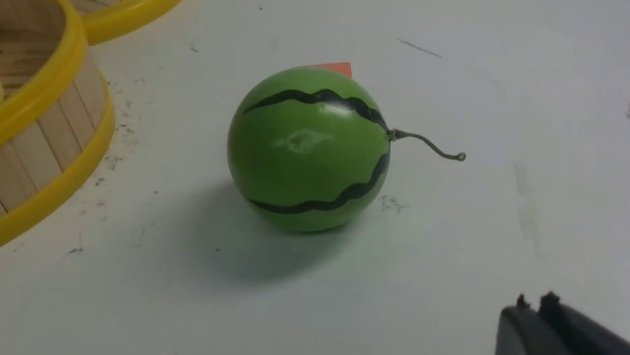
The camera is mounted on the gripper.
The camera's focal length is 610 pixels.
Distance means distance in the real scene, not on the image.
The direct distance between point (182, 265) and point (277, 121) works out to 8.9 centimeters.
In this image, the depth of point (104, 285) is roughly 28.7 centimeters.
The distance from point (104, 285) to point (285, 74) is 13.1 centimeters.
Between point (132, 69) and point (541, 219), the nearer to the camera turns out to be point (541, 219).
